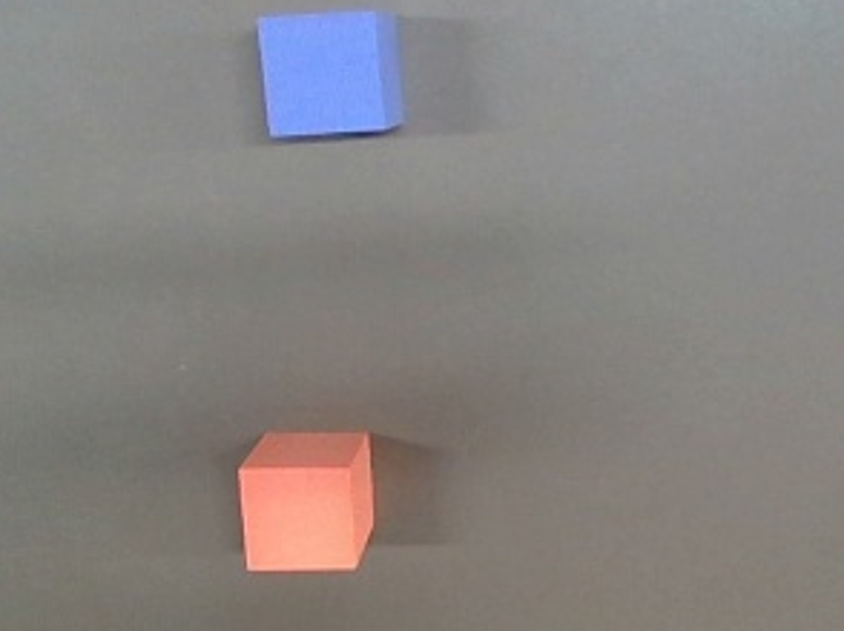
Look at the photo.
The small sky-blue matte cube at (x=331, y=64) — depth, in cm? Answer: 55.6 cm.
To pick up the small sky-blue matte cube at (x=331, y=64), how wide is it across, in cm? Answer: 6.6 cm.
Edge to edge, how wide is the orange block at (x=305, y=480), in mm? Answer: 70 mm.
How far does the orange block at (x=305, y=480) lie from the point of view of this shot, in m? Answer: 0.607 m.
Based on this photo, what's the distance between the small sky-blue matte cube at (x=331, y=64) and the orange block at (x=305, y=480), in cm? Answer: 22.4 cm.
